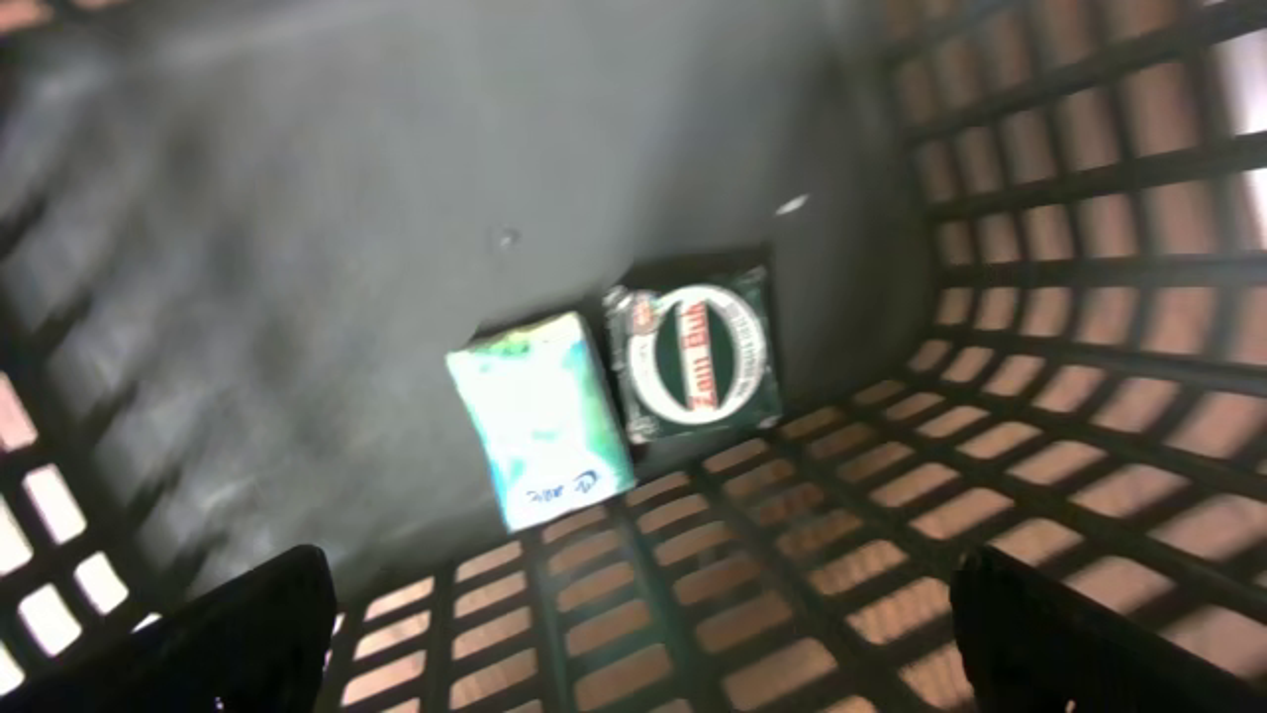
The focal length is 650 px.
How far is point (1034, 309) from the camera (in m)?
0.246
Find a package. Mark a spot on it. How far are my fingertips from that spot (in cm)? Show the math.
Where the fingertips would meet: at (631, 584), depth ≈ 9.5 cm
Package: at (529, 383), depth ≈ 24.2 cm
Ahead = object depth - fingertip depth = 24.2 - 9.5 = 14.7 cm
Right of the fingertips ≈ -4.0 cm
Down from the fingertips ≈ -2.4 cm
Distance = √(ahead² + right² + down²) = √(14.7² + (-4.0)² + (-2.4)²) = 15.4 cm
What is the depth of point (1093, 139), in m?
0.210
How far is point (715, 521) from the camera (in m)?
0.229
